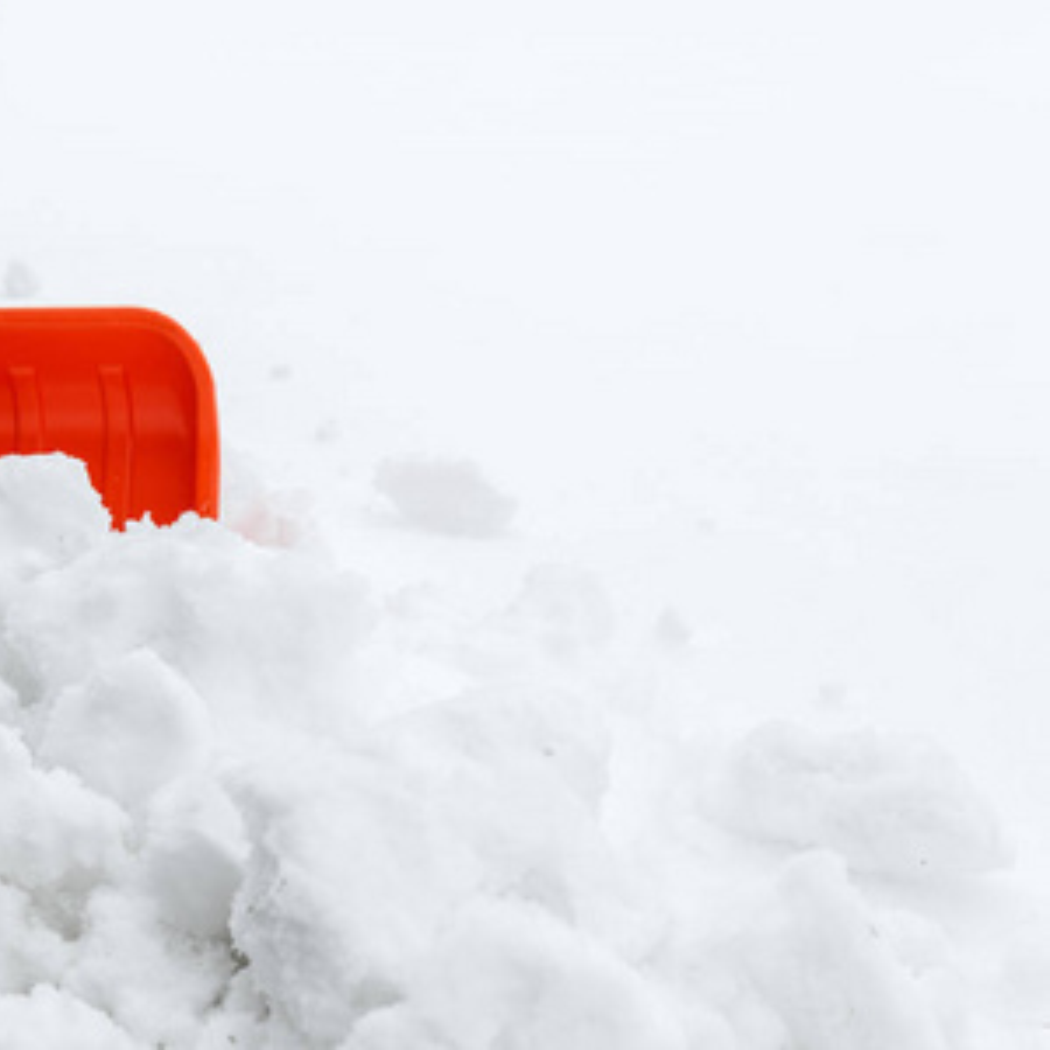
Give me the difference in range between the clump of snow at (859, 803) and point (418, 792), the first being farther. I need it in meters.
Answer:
0.33 m
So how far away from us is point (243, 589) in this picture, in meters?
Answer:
1.55 m
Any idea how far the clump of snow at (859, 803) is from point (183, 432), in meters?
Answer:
0.65 m
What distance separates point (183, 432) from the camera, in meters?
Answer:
2.05 m
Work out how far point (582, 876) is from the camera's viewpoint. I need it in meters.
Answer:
1.37 m
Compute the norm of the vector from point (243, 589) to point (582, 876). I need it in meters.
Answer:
0.30 m
